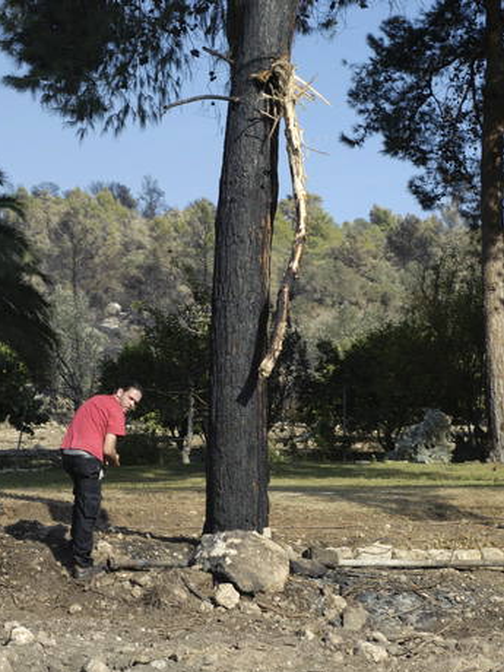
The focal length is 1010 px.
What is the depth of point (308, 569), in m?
6.88
